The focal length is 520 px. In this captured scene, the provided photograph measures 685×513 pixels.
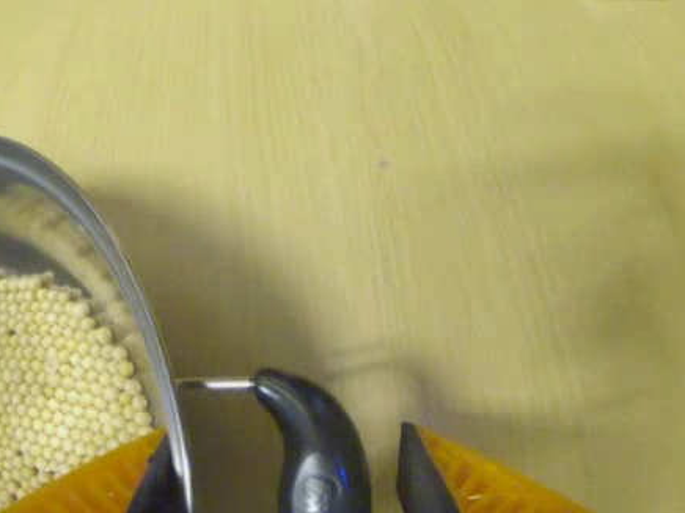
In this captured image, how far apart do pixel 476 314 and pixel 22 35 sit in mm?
400

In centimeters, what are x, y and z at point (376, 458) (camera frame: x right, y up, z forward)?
(1.4, -8.7, 17.7)

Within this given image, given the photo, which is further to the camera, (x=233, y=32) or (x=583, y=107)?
(x=233, y=32)

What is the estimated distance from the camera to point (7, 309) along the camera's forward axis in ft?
0.674

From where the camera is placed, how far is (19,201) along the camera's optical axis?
172 mm

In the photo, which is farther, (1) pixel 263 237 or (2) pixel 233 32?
(2) pixel 233 32

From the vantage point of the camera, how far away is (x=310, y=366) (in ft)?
0.635

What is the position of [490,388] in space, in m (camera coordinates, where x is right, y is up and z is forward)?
(0.058, -0.058, 0.184)

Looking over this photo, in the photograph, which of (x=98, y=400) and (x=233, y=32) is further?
(x=233, y=32)

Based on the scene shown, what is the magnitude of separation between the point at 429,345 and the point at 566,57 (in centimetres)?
20.2

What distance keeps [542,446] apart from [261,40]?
0.281m

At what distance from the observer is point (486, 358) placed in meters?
0.189

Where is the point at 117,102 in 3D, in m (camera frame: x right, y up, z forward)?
(-0.132, 0.103, 0.262)

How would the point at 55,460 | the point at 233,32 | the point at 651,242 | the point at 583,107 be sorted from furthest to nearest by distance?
the point at 233,32, the point at 583,107, the point at 651,242, the point at 55,460

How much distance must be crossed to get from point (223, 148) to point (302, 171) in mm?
45

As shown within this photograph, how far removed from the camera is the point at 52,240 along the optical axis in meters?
0.187

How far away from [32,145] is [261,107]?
147 millimetres

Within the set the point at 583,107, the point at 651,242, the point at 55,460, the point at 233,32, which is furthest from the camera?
the point at 233,32

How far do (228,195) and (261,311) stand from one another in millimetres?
66

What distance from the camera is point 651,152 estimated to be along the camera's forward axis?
22.0cm

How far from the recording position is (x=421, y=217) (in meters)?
0.216

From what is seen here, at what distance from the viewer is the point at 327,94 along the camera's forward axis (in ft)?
0.818

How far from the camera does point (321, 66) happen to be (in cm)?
25.9
